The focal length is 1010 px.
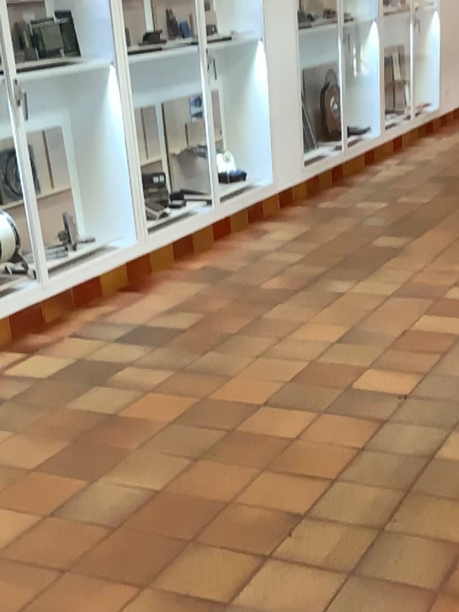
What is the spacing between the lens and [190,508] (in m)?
3.12

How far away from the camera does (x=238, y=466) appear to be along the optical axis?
11.1ft

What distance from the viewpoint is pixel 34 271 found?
16.8 feet

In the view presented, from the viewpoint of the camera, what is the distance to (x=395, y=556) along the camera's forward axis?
9.05 ft

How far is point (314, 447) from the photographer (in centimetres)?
348

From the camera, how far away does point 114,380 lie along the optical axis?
426 cm

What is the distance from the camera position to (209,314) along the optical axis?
5.00m

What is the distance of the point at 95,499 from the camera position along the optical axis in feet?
10.6
